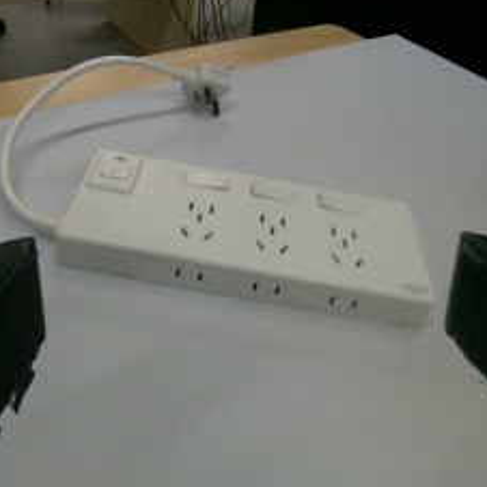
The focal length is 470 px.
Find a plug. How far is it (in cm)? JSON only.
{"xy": [207, 80], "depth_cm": 38.8}
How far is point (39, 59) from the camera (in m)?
1.806
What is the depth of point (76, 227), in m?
0.261
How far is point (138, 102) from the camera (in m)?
0.414
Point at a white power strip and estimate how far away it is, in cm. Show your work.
Position in the image: (171, 223)
Edges: (72, 205), (424, 269)
Apparent span = sqrt((424 - 72)^2 + (269 - 205)^2) = 358 px
Real span ≈ 20.8 cm
Distance = focal length * real span / apparent span = 470 * 20.8 / 358 = 27.3 cm
